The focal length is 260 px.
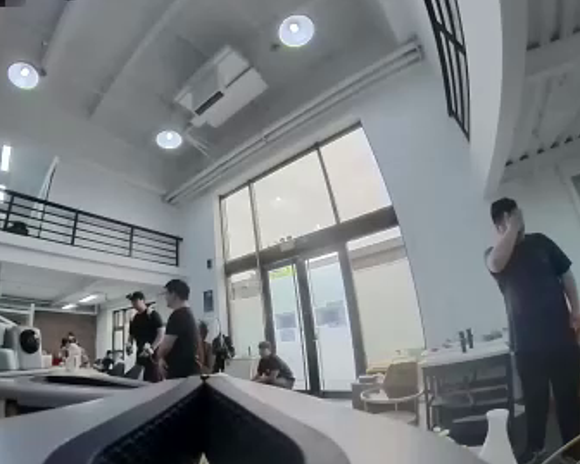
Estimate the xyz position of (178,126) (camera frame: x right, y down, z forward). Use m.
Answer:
(-1.682, -1.712, 3.755)

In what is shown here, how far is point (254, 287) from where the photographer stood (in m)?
3.842

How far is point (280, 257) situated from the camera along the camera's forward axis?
375.5cm

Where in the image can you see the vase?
(499, 440)

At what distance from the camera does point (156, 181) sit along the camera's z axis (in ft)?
13.578

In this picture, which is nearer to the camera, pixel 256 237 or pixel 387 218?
pixel 387 218

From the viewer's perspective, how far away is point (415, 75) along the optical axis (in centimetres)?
305.2

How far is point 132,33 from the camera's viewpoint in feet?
7.567

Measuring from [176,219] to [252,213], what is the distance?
160.2cm

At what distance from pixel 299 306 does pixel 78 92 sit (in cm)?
428.3

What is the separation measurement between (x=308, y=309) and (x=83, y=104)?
429.6 cm

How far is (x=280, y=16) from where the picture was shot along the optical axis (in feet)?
8.842

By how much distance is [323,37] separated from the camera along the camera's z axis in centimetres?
305.2

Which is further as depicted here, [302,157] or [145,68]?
[302,157]

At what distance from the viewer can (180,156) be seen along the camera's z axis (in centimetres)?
431.8

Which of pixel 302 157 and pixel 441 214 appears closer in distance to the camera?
pixel 441 214

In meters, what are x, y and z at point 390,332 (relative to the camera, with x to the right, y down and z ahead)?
(1.151, 1.074, 2.822)

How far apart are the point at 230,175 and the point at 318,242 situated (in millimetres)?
1848
